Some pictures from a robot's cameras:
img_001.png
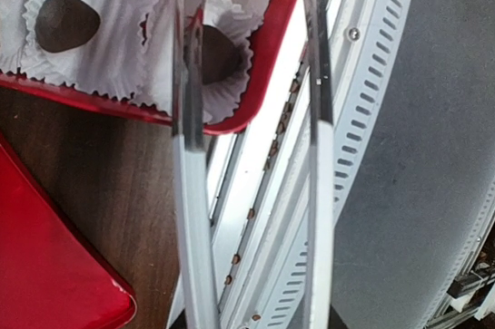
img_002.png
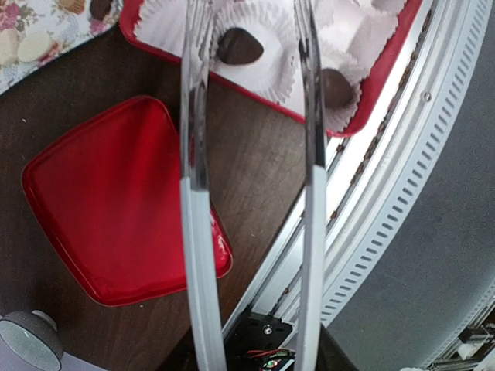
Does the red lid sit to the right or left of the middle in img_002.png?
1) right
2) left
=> 2
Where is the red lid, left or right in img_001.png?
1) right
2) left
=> 2
